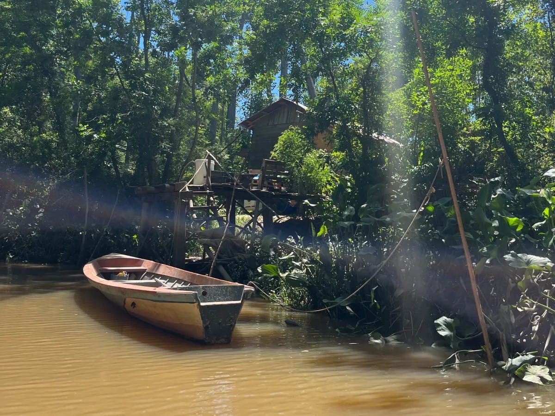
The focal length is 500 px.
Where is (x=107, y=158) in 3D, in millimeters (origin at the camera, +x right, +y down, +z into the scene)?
(-6680, -1936, 19500)

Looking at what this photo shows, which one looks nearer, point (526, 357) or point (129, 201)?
point (526, 357)

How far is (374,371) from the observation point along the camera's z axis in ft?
19.4

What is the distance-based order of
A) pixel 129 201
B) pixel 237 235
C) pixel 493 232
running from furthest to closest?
pixel 129 201
pixel 237 235
pixel 493 232

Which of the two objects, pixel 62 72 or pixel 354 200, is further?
pixel 62 72

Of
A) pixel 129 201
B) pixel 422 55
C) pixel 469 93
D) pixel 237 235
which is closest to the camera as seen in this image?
pixel 422 55

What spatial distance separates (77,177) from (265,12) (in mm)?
9908

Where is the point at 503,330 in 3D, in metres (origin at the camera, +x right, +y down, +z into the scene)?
(2.76, 1.50, 6.07)

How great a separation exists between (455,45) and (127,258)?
9486mm

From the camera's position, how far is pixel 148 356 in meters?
6.43

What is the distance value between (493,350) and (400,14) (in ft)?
32.4

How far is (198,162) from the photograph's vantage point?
14.2m

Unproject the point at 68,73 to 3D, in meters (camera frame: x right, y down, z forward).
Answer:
(-9.63, -6.20, 22.89)

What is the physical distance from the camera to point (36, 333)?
7555 mm

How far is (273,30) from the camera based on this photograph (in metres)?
14.0

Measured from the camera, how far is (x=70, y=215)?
19703mm

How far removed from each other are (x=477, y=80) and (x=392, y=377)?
33.9 feet

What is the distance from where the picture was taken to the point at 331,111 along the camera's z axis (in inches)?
504

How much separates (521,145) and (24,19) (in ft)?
60.0

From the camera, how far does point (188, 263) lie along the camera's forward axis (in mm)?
14281

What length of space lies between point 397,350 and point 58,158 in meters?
16.7

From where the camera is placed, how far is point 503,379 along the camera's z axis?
560cm

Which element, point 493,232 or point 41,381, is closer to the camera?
point 41,381
